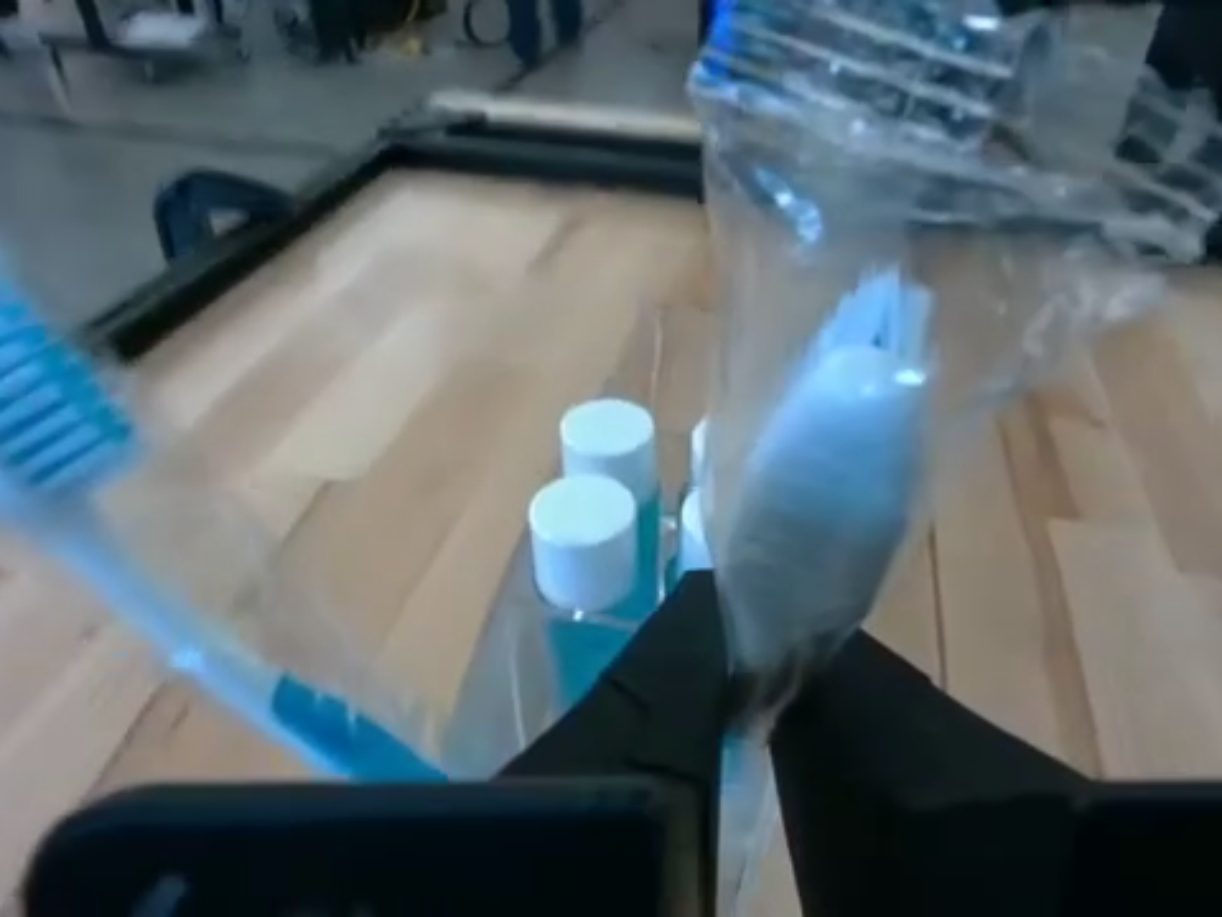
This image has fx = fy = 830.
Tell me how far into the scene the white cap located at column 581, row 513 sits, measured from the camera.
Its depth is about 17.0 cm.
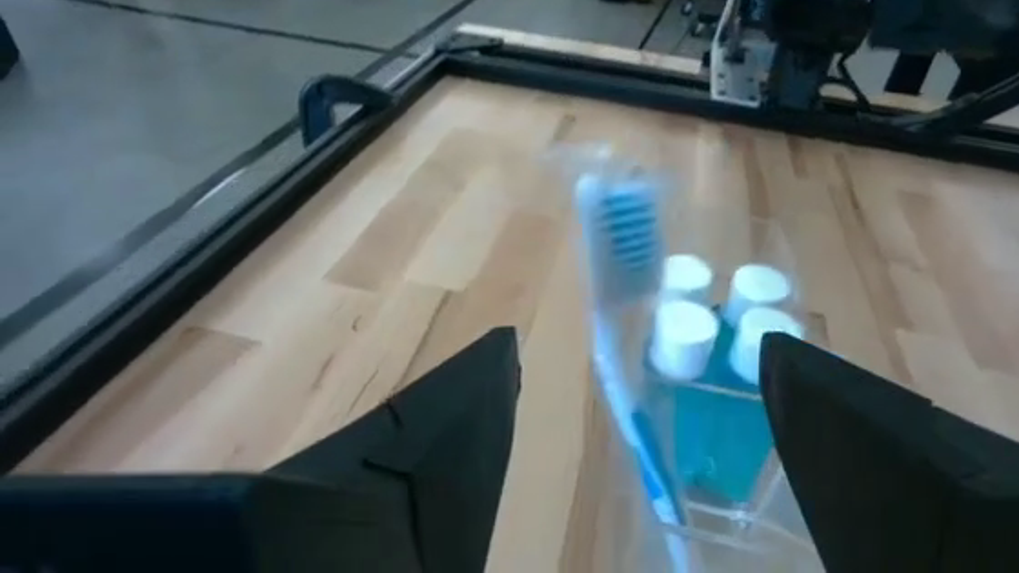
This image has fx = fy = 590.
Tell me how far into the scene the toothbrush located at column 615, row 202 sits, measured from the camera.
Its depth is about 11.8 cm.
